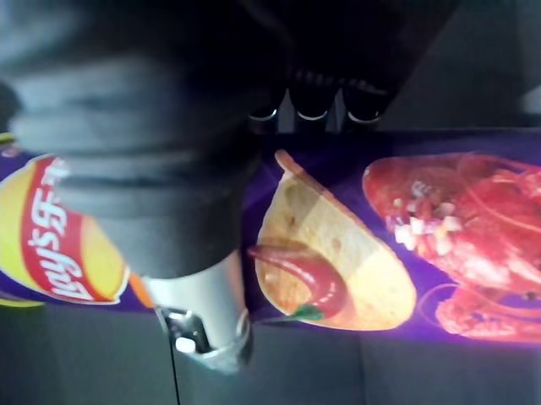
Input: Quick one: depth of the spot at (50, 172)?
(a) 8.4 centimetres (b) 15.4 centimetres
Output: a
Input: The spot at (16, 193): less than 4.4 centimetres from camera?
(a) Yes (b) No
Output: b
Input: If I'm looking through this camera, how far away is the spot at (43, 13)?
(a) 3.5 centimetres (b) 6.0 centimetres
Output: a
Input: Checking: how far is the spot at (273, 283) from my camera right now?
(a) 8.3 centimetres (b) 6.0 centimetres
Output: a
